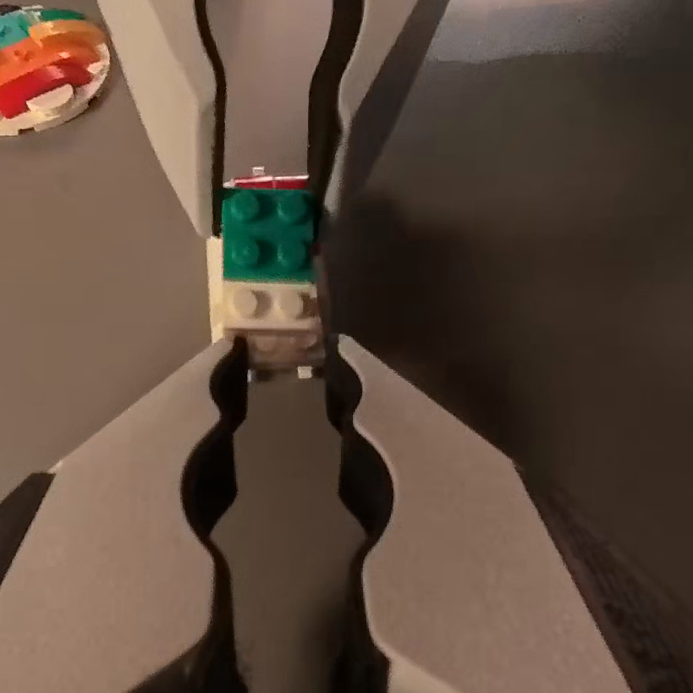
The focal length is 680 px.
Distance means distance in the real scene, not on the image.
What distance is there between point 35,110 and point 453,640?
0.220 meters

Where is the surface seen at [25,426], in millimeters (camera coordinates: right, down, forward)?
(-83, 22, 169)

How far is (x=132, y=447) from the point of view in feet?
0.317

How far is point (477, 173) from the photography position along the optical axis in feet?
0.779

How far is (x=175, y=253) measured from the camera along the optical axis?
205 mm

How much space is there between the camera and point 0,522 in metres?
0.082

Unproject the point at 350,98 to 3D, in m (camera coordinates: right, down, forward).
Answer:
(0.000, -0.038, 0.112)

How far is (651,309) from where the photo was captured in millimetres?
213

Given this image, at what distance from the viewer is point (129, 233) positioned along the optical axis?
207mm

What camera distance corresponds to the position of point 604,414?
0.191 meters

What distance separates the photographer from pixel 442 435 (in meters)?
0.104

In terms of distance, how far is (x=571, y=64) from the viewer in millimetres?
274

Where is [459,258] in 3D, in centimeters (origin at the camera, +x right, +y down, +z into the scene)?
(3.3, -2.5, 21.6)
